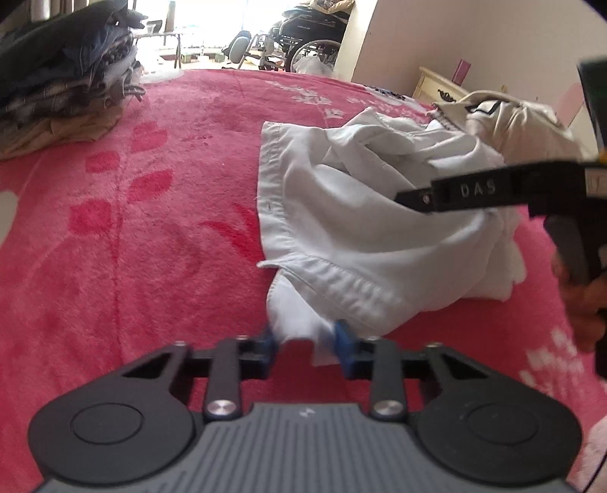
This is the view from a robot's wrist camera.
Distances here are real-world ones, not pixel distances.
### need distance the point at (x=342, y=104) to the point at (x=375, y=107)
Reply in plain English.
The straight-line distance between the point at (x=342, y=104) and the point at (x=375, y=107) is 87 millimeters.

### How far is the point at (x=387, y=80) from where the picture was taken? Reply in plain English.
The camera sees the point at (x=387, y=80) at a depth of 1371 millimeters.

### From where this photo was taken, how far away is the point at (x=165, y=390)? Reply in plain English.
Seen from the camera, the point at (x=165, y=390) lies at a depth of 62 millimeters.

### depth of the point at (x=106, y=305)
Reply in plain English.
Looking through the camera, the point at (x=106, y=305) is about 141 millimeters away.

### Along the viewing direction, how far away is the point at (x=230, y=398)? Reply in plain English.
From where the picture was taken, the point at (x=230, y=398) is about 64 millimeters away.

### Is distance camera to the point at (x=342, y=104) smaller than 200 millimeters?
no

